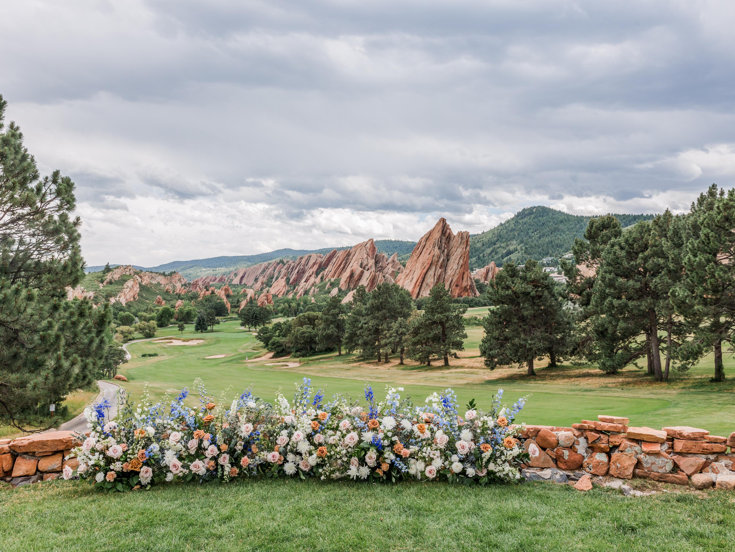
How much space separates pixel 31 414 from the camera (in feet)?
39.3

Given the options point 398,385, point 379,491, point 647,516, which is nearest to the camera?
point 647,516

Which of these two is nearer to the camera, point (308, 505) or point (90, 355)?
point (308, 505)

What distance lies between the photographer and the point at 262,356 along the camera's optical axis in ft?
202

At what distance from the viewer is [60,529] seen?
4844 mm

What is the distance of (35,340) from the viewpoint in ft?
34.4

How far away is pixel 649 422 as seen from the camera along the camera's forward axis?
13.1m

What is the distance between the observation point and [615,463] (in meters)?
6.57

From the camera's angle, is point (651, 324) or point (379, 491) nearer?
point (379, 491)

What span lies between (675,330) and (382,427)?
947 inches

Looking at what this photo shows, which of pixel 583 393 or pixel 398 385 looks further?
pixel 398 385

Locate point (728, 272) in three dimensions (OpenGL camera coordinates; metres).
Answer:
(15.15, 0.12, -18.68)

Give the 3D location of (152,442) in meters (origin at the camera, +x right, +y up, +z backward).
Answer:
(-3.09, -2.39, -6.39)

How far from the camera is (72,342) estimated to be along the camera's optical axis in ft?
36.1

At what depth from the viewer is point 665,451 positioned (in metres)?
6.46

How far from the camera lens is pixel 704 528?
15.4ft

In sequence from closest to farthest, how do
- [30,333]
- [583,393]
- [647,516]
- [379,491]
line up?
[647,516]
[379,491]
[30,333]
[583,393]

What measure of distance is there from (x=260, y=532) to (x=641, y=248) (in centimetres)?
2614

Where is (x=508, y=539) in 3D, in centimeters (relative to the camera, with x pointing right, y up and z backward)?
(141, -265, -447)

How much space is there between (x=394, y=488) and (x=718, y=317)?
2131 cm

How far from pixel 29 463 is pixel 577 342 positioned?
1183 inches

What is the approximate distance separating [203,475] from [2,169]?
10241 mm

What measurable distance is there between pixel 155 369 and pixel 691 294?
4874cm
